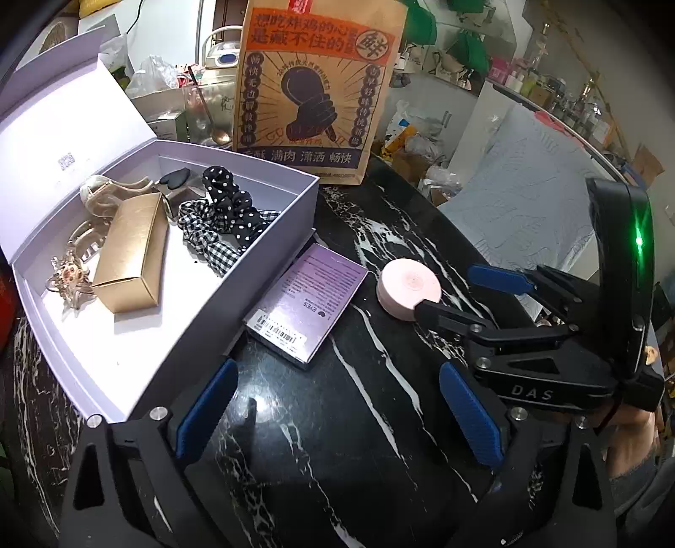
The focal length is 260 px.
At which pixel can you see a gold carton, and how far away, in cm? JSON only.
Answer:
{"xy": [131, 252], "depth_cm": 13.9}

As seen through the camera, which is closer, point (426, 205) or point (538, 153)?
point (426, 205)

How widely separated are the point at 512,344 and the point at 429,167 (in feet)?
5.348

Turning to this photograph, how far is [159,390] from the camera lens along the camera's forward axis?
0.092 m

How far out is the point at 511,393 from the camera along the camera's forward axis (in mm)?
93

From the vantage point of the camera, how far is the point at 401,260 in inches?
8.09

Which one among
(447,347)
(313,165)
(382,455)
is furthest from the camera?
(313,165)

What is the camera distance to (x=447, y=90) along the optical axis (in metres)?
1.516

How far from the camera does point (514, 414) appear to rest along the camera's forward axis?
6.4 cm

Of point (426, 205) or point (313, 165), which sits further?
point (426, 205)

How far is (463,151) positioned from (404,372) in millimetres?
1677

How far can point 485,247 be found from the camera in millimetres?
655

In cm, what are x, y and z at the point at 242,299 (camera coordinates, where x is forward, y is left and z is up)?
(15.1, 5.7, -0.9)

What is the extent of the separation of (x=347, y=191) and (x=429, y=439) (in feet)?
0.871

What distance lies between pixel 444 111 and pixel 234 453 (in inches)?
92.02

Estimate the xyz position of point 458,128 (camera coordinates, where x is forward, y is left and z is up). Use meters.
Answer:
(1.606, -0.966, 1.237)

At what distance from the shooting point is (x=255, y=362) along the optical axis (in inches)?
6.20

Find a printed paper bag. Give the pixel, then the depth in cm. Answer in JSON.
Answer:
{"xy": [312, 92], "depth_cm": 19.7}

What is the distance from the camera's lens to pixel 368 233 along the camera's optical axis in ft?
0.826
